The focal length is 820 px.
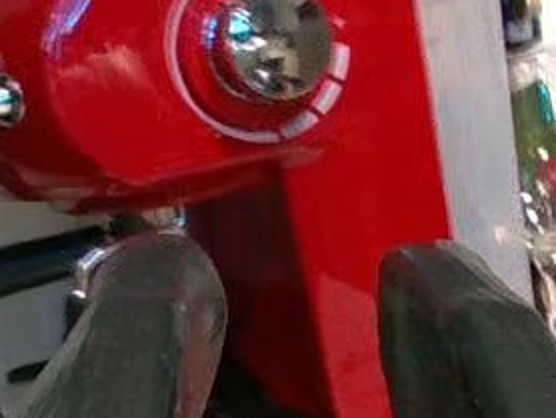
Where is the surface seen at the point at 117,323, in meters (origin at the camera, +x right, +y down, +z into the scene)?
(-0.015, 0.011, 0.074)

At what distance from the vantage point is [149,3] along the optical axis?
0.267 m

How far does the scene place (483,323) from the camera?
7.5 cm

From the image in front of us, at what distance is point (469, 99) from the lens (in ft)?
1.122

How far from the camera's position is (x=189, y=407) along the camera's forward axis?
7.2 centimetres

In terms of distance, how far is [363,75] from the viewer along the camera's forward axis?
0.309 meters

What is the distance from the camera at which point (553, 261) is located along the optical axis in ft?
1.513

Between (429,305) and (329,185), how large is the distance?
23.1 centimetres

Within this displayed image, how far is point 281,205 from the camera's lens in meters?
0.313

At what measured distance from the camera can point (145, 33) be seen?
10.49 inches

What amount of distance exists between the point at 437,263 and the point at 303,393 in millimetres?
266

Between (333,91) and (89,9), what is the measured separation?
0.307 feet

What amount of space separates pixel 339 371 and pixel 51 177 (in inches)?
5.51

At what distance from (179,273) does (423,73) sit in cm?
25.1

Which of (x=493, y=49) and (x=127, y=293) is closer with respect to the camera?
(x=127, y=293)

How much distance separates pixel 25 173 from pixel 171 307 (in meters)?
0.206

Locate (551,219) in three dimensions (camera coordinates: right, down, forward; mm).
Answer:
(159, 6, 484)

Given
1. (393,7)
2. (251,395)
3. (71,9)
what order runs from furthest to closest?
(251,395) > (393,7) > (71,9)

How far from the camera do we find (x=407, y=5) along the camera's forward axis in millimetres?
314

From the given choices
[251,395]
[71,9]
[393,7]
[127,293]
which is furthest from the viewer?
[251,395]

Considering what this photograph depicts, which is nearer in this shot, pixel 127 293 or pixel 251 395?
pixel 127 293

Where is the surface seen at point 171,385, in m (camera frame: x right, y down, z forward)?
(-0.009, 0.015, 0.068)

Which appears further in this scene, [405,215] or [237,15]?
[405,215]
